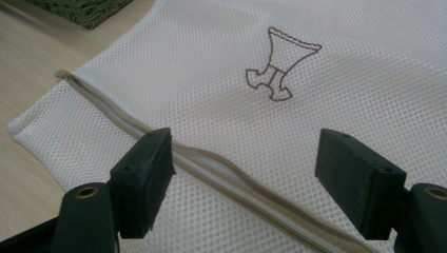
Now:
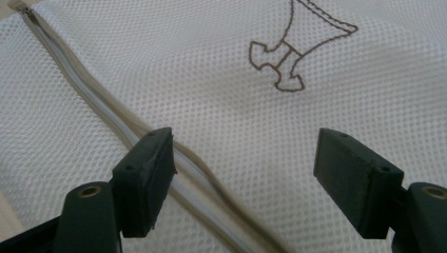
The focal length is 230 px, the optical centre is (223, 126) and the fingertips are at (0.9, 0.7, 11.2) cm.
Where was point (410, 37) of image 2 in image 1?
[360, 46]
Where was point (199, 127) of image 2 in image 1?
[220, 139]
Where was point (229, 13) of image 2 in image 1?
[225, 51]
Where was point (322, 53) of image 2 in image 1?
[299, 68]
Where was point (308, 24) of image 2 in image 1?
[285, 49]
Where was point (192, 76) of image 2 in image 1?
[207, 102]
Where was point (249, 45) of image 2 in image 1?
[245, 72]
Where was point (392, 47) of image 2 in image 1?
[349, 55]
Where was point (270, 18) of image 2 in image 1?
[256, 50]
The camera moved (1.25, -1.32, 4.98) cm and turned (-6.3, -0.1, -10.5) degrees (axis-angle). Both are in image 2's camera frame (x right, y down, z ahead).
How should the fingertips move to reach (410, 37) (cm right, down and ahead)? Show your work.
Match in image 1: (360, 46)
Lens distortion: small
With the camera's turn undone = (360, 46) rotated by (6.3, 0.1, 10.5) degrees = (381, 45)
Parallax in x = 381 − 410 = -29 px
Pixels from centre = 381 − 223 = 158 px
Depth = (focal length × move right − pixels from centre × move ahead) ÷ parallax = (230 × 1.25 − 158 × 4.98) ÷ (-29) = (287.5 − 786.84) ÷ (-29) = -499.34 ÷ (-29) = 17.2 cm
Right of the camera ≈ 14.2 cm
Down from the camera ≈ -6.7 cm
Offset = (right, down, depth) − fingertips = (14.2, -6.7, 17.2) − (0.9, 0.7, 11.2) = (13.3, -7.4, 6.0) cm
Between the fingers? no
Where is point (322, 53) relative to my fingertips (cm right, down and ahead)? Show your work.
Match in image 1: (299, 68)
Lens distortion: small
With the camera's turn undone = (299, 68) rotated by (6.3, 0.1, 10.5) degrees = (314, 56)
Parallax in x = 314 − 322 = -8 px, too small to triangulate
Estimated depth ≈ 17.5 cm
Right of the camera = (x − centre x) × depth ÷ focal length = (322 − 223) × 17.5 ÷ 230 = 7.5 cm
Down from the camera = (y − centre y) × depth ÷ focal length = (53 − 126) × 17.5 ÷ 230 = -5.6 cm
Offset = (right, down, depth) − fingertips = (7.5, -5.6, 17.5) − (0.9, 0.7, 11.2) = (6.6, -6.3, 6.3) cm
Between the fingers? no
